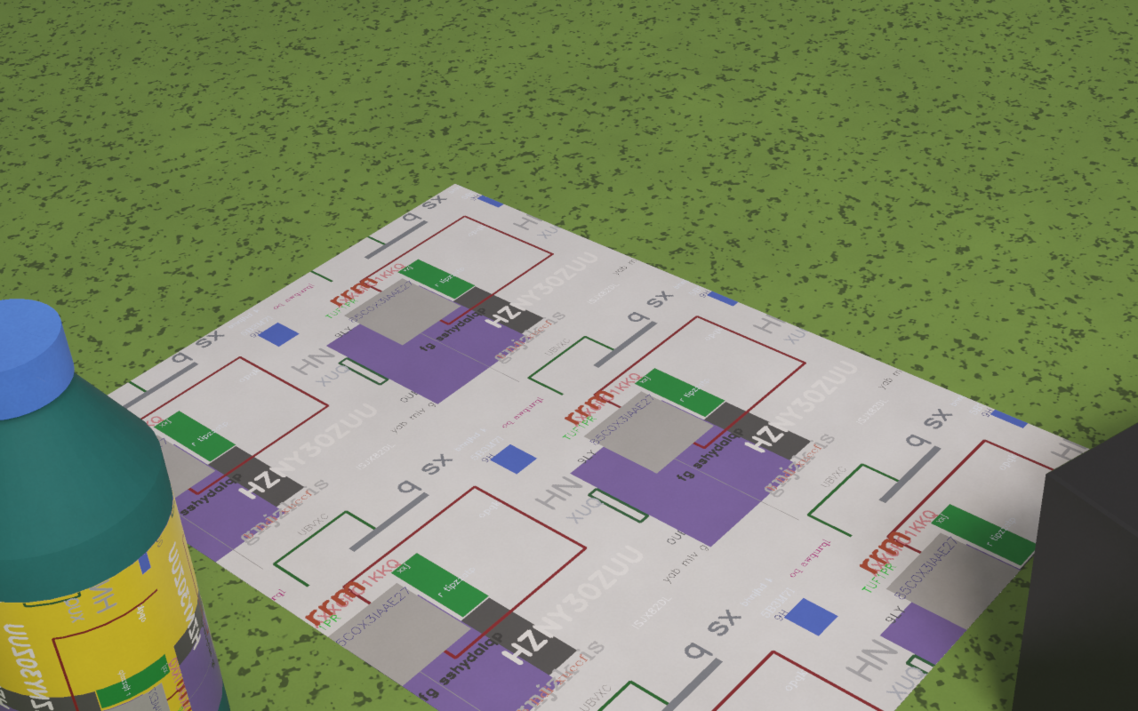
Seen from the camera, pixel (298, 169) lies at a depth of 28.4 inches.
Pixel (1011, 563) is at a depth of 19.9 inches.
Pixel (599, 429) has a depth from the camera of 22.4 inches.
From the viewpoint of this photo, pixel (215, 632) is 19.8 inches away.
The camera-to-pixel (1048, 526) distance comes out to 16.0 inches.
